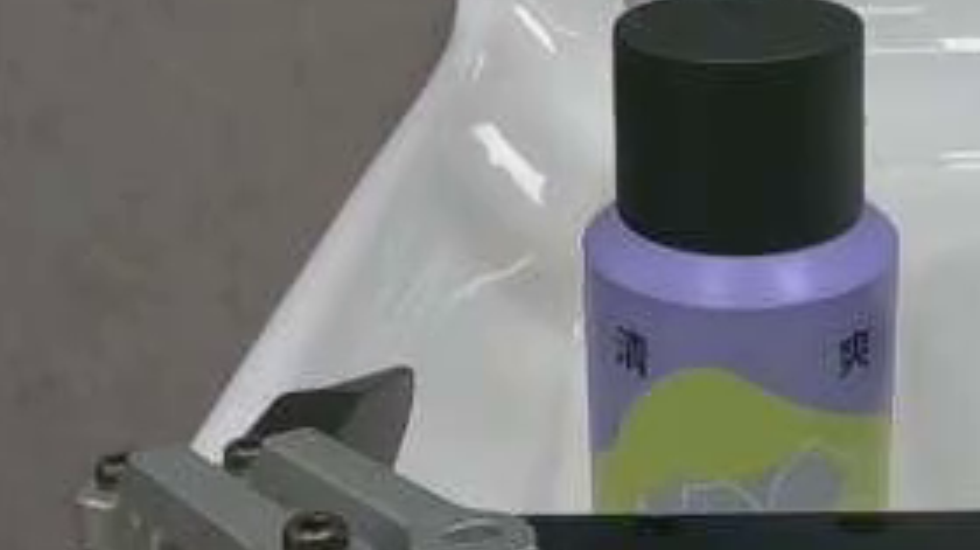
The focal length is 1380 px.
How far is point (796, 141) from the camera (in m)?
0.179
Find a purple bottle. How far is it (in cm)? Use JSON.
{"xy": [740, 260], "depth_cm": 18.3}
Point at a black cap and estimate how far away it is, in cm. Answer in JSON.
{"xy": [733, 78], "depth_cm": 17.5}
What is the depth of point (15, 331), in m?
0.584
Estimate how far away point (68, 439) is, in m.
0.599
